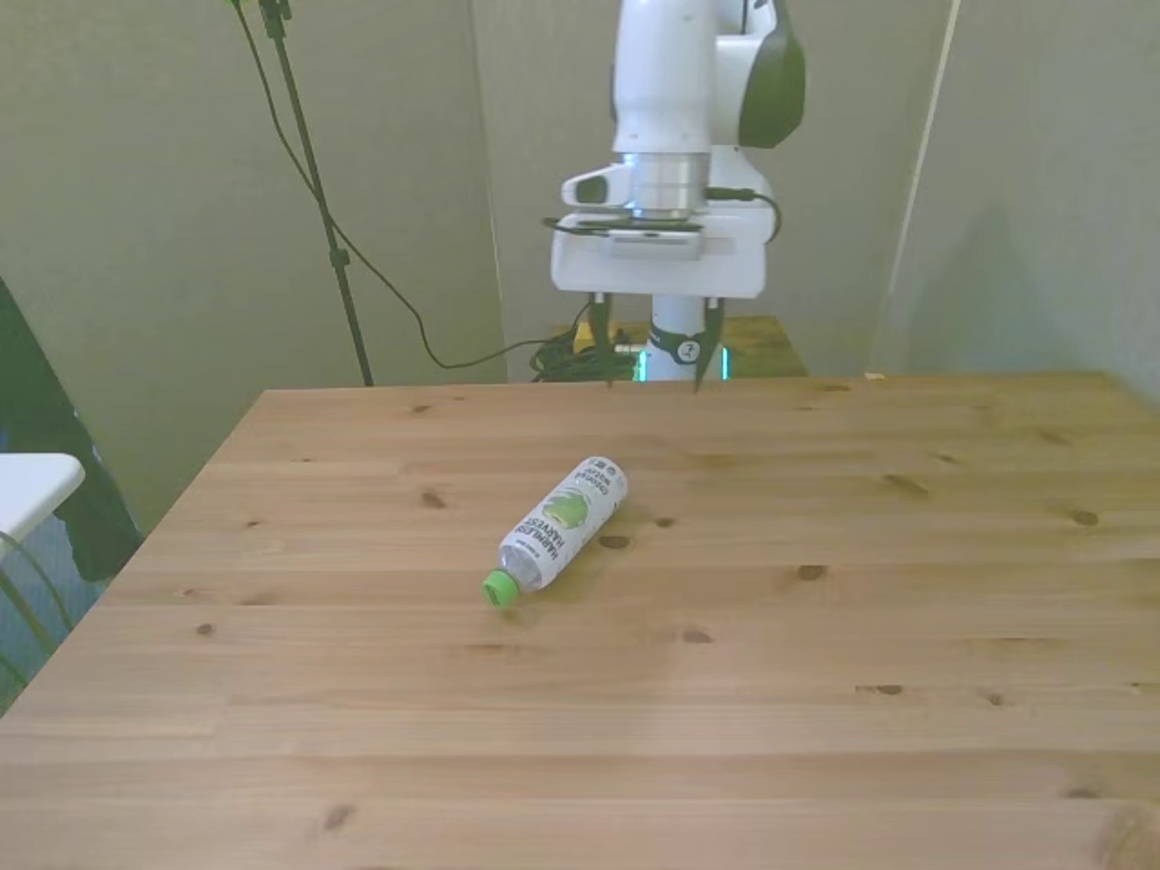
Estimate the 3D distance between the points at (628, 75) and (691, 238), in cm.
14.5
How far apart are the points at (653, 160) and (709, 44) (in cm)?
9.9
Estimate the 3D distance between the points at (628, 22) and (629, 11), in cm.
0.8
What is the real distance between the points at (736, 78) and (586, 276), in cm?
22.0
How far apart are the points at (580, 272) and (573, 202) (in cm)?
6.7
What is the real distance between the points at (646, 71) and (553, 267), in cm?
18.5
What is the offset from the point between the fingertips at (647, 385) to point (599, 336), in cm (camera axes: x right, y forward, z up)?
-5.0, -2.0, 4.7
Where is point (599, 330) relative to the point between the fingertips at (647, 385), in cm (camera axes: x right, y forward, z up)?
-5.0, -2.3, 5.2
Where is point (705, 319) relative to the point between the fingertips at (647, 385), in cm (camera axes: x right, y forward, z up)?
5.0, -4.8, 5.8
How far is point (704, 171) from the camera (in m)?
0.62
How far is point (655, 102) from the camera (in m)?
0.58
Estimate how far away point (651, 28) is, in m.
0.56
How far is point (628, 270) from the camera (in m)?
0.66
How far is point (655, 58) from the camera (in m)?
0.57
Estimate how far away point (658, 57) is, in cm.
56.7
